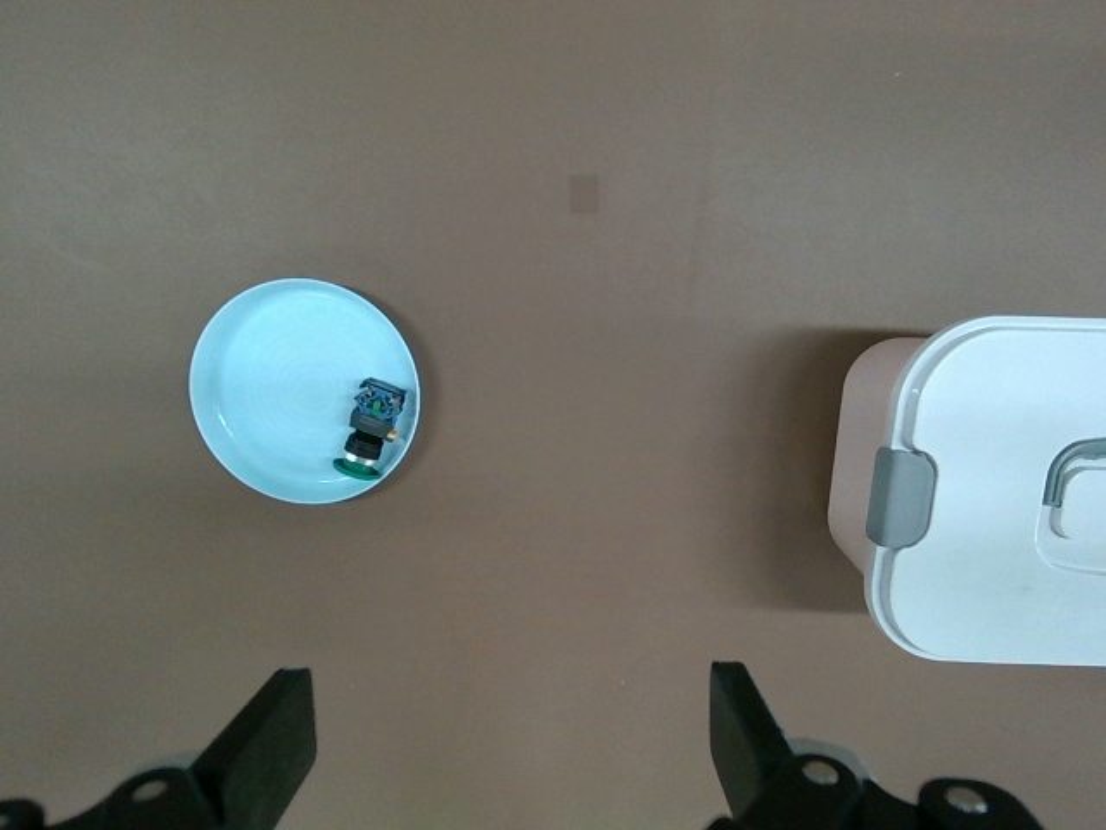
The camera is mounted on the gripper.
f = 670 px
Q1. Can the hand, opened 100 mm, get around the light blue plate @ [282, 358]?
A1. nope

